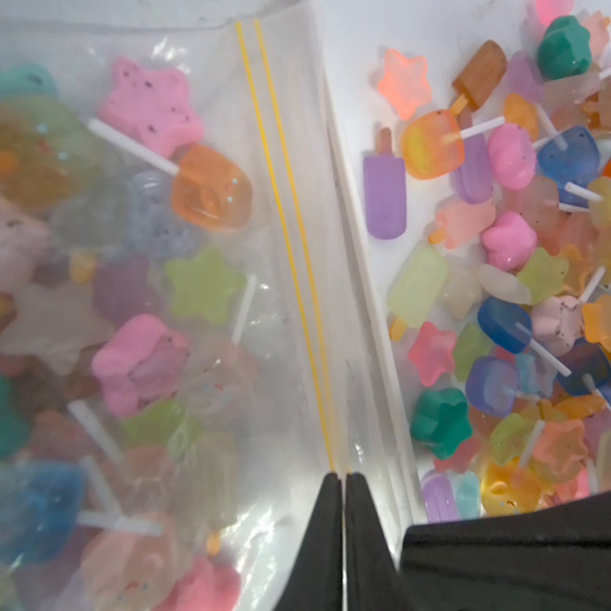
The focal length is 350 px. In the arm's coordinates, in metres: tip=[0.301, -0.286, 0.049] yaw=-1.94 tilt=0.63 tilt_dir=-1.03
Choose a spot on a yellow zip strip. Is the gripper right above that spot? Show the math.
Yellow zip strip: pixel (258, 28)
Going straight down, the gripper lands at: (316, 451)
Error right in the picture ≈ -0.021 m
Error up in the picture ≈ 0.130 m
Picture right, in the arm's axes = (cos(yaw), sin(yaw)) = (cos(-1.94), sin(-1.94)) = (-0.361, -0.933)
Picture up, in the arm's axes = (-sin(yaw), cos(yaw)) = (0.933, -0.361)
Move = error right × picture right + error up × picture up = -0.021 × (-0.361, -0.933) + 0.130 × (0.933, -0.361) = (0.129, -0.027) m
Goal = tip + move = (0.301, -0.286) + (0.129, -0.027) = (0.430, -0.313) m
Length of the move = √(0.129² + (-0.027)²) = 0.132 m
Lined up (within 0.02 m)? 0.132 ≥ 0.02, so no
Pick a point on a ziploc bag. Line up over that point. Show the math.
Ziploc bag: pixel (116, 389)
Going straight down, the gripper lands at: (316, 451)
Error right in the picture ≈ -0.057 m
Error up in the picture ≈ 0.029 m
Picture right, in the arm's axes = (cos(yaw), sin(yaw)) = (cos(-1.94), sin(-1.94)) = (-0.361, -0.933)
Picture up, in the arm's axes = (-sin(yaw), cos(yaw)) = (0.933, -0.361)
Move = error right × picture right + error up × picture up = -0.057 × (-0.361, -0.933) + 0.029 × (0.933, -0.361) = (0.048, 0.043) m
Goal = tip + move = (0.301, -0.286) + (0.048, 0.043) = (0.349, -0.243) m
Length of the move = √(0.048² + 0.043²) = 0.064 m
Lined up before the move (within 0.02 m)? 0.064 ≥ 0.02, so no
